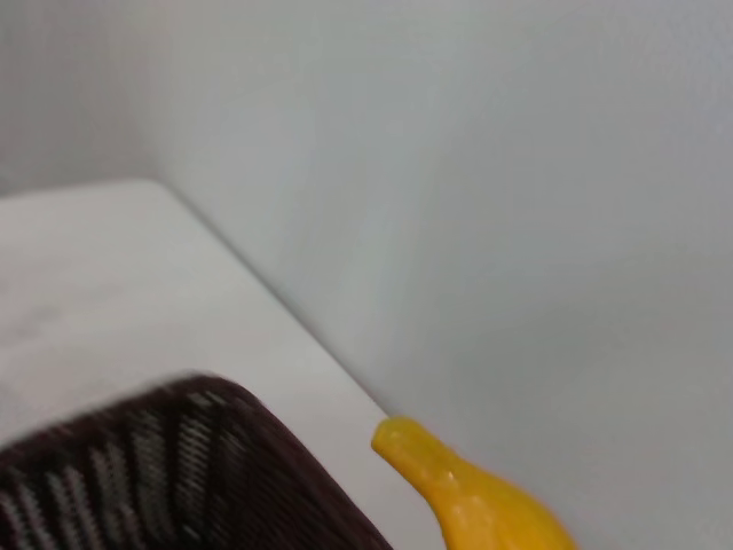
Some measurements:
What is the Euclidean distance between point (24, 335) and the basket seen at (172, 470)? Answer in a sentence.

Measured in 3D, the distance from point (24, 335) to the basket seen at (172, 470) is 22 centimeters.

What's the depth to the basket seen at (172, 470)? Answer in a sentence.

From the lens, the basket seen at (172, 470) is about 43 centimeters away.

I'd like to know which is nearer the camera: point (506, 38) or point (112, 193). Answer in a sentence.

Looking at point (506, 38) and point (112, 193), the camera sits closer to point (506, 38).

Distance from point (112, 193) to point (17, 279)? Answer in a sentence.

Taking depth into account, point (17, 279) and point (112, 193) are 18 centimeters apart.

